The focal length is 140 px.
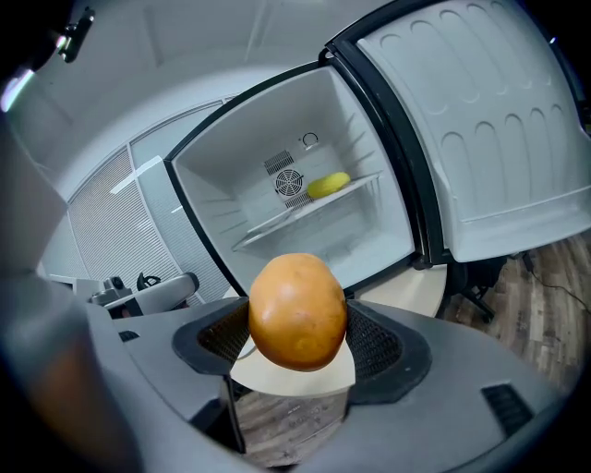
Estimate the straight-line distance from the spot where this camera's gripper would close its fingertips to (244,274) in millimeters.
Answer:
216

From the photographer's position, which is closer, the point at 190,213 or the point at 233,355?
the point at 233,355

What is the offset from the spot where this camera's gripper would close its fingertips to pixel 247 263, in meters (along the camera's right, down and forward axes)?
(-0.111, 0.017, 0.214)

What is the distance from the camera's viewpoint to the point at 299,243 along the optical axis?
455mm

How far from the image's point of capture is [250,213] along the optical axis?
1.414 ft

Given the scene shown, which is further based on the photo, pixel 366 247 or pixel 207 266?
pixel 207 266

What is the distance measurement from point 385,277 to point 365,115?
1.088 feet

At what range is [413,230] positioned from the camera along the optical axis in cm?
22.8

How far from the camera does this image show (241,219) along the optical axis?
0.39 m

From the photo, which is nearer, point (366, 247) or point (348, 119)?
point (348, 119)

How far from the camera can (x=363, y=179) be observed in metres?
0.27

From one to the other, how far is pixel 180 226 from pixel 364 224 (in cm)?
129.9

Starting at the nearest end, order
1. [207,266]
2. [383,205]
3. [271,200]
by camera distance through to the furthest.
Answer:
[383,205] → [271,200] → [207,266]

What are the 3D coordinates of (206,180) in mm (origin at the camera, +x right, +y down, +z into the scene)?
(-225, -134, 298)

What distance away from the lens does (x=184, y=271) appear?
97.1 cm

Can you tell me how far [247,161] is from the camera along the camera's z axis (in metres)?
0.38

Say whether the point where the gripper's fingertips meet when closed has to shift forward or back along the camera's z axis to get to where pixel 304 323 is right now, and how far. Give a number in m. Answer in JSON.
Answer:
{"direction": "back", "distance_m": 0.041}

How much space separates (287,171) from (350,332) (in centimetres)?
41.0

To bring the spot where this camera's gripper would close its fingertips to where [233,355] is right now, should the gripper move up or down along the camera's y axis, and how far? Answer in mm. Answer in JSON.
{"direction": "down", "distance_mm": 20}

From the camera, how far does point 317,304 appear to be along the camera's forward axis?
2.78 inches

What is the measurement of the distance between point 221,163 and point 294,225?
277mm

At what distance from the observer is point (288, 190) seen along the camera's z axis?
40.7 cm

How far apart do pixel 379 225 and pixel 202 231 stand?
1.373 feet

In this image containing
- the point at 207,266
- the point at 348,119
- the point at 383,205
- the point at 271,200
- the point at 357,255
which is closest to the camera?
the point at 348,119

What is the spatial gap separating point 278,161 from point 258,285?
1.312 ft

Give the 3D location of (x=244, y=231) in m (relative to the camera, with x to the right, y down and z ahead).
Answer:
(-0.146, -0.008, 0.373)

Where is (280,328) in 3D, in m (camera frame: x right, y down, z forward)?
(-0.009, 0.050, 0.066)
